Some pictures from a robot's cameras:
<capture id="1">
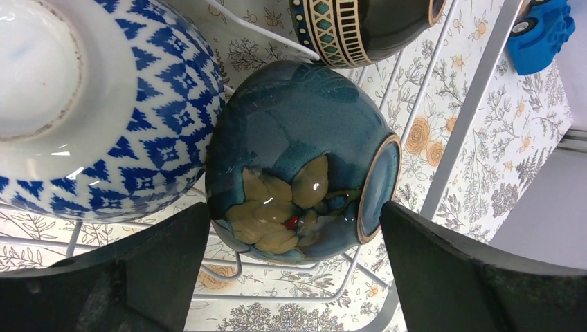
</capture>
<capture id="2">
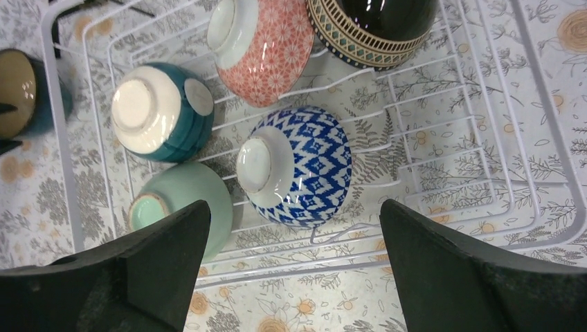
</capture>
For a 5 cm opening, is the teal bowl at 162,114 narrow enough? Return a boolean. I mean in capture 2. False
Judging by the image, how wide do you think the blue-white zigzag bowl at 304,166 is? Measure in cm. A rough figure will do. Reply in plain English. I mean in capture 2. roughly 10 cm
